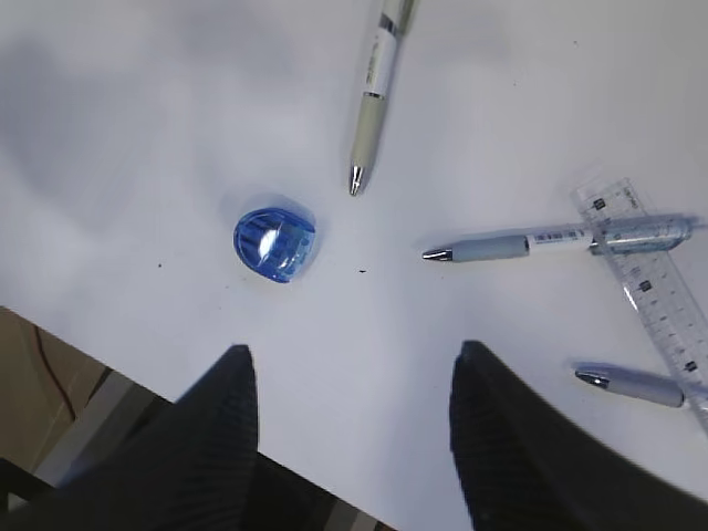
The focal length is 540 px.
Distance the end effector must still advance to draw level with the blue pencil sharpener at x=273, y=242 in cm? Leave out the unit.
17

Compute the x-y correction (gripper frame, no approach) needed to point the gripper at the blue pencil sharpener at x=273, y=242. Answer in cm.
left by 4, then down by 5

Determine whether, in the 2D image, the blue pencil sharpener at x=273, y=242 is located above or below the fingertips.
above

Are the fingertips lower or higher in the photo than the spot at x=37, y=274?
lower

